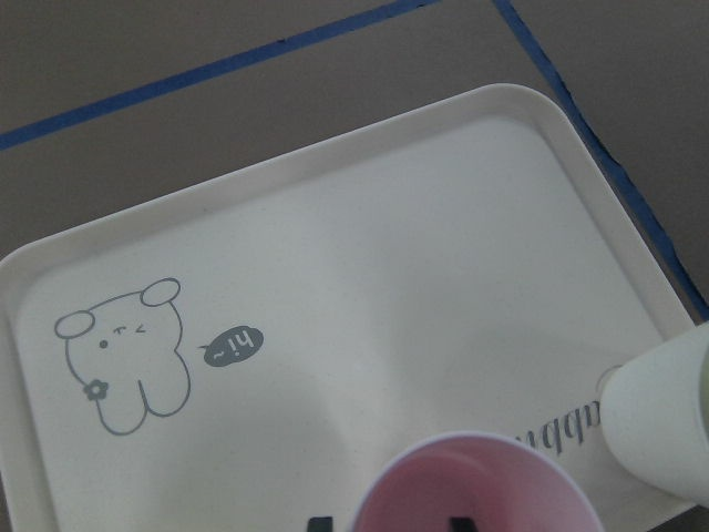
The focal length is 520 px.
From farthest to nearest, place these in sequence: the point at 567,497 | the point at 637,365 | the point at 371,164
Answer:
the point at 371,164 → the point at 637,365 → the point at 567,497

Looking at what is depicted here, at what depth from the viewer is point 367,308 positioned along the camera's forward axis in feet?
0.821

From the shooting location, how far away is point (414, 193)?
0.887 feet

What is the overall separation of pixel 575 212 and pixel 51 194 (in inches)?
10.69

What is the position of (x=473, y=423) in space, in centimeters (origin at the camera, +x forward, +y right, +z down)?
(23.6, 5.4, 7.1)

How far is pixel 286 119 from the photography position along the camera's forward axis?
0.282m

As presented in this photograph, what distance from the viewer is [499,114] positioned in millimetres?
285

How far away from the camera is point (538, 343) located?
0.814ft

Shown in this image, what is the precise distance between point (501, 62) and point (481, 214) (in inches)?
3.89

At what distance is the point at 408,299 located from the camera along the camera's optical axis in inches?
9.94

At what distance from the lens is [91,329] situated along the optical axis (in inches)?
9.51

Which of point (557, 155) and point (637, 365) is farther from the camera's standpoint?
point (557, 155)

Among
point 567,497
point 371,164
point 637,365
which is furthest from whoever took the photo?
point 371,164

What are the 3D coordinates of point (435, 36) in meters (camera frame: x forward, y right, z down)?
(0.304, 0.048, -0.137)

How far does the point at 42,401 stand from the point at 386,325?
6.29 inches

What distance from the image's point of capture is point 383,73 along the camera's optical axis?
11.58 inches

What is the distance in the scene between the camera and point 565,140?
10.94 inches

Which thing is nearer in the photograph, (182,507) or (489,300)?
(182,507)

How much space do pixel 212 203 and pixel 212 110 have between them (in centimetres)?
5.8

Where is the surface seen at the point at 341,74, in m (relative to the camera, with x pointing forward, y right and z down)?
(0.293, -0.008, -0.110)

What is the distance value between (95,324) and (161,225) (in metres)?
0.056

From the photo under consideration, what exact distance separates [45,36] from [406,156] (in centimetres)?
21.8
